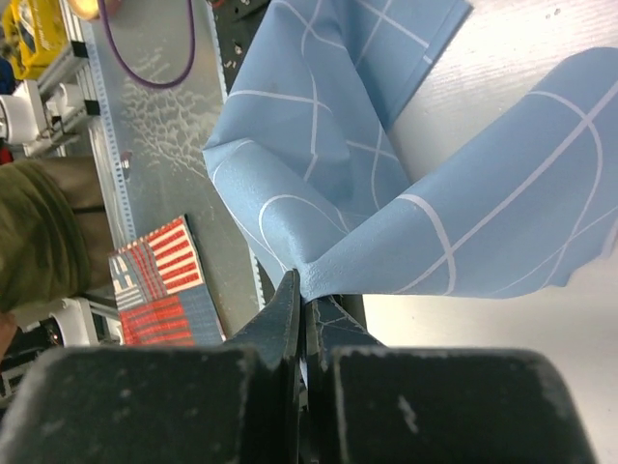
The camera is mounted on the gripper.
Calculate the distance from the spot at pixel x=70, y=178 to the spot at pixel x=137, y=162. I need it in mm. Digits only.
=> 336
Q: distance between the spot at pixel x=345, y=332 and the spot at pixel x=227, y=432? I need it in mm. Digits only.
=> 58
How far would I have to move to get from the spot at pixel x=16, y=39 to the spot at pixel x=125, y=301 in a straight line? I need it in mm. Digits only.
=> 2998
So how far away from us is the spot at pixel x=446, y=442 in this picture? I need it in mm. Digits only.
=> 29
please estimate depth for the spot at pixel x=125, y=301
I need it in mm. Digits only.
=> 774
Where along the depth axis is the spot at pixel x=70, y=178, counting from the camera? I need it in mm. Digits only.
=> 884
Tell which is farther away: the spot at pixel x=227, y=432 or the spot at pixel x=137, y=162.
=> spot at pixel x=137, y=162
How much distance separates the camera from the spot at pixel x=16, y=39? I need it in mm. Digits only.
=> 2691
